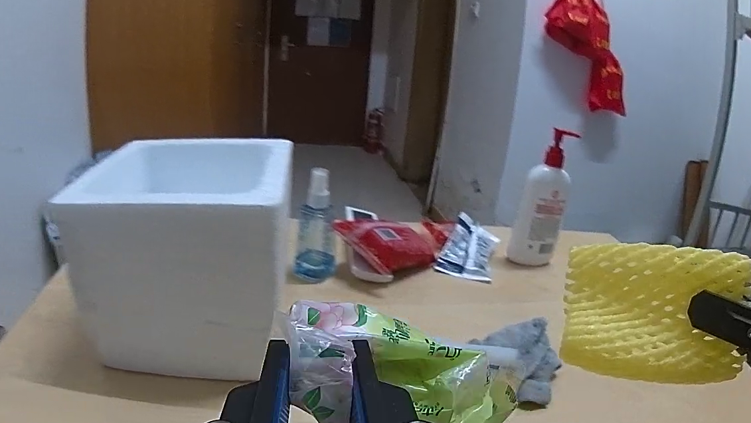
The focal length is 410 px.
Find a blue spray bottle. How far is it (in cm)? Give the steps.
Location: (313, 229)
Edge pixels: (311, 282), (328, 170)
Apparent size = √((328 − 311)² + (282 − 170)²) = 113 px
Actual size ≈ 13.2 cm
Depth = focal length × actual size ÷ apparent size = 410 × 13.2 ÷ 113 = 47.9 cm
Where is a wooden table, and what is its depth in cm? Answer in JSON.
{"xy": [48, 416], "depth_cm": 26.5}
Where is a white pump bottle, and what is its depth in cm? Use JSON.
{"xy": [539, 209], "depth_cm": 49.5}
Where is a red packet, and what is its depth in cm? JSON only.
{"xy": [386, 242], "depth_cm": 45.3}
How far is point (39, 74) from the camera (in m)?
1.13
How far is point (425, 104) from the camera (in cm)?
295.5
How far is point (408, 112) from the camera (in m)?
3.08
